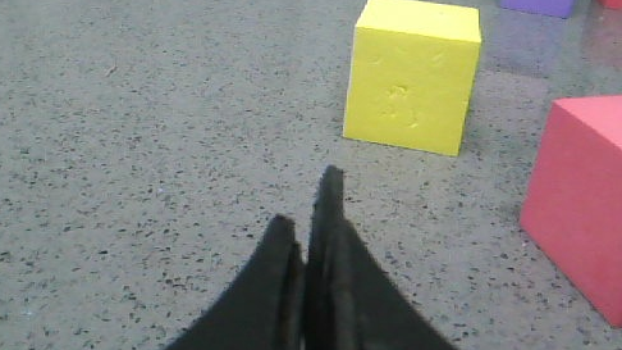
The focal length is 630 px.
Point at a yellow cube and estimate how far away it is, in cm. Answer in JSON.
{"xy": [416, 49], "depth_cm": 30.1}
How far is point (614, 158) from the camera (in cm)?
21.4
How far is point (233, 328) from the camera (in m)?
0.079
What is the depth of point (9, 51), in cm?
39.8
